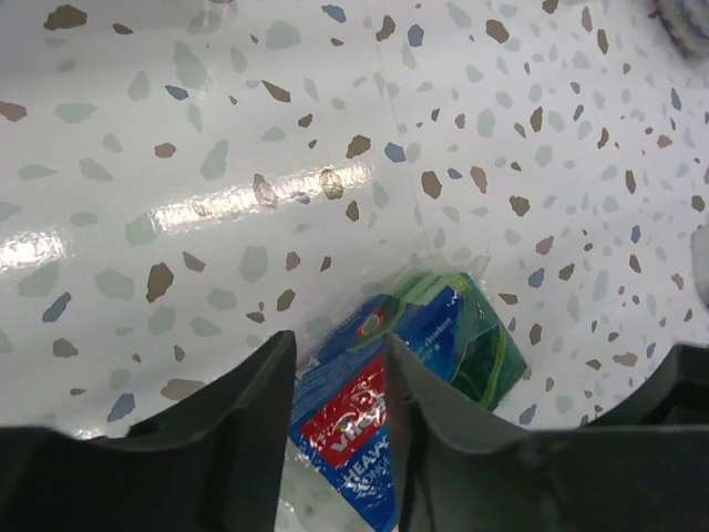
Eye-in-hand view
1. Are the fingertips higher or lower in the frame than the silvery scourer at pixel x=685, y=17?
Lower.
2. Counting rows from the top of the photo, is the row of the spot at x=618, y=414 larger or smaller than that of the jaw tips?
Larger.
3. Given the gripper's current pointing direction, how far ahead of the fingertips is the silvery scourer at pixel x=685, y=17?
32.2 centimetres.
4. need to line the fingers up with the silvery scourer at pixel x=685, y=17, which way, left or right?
Right.
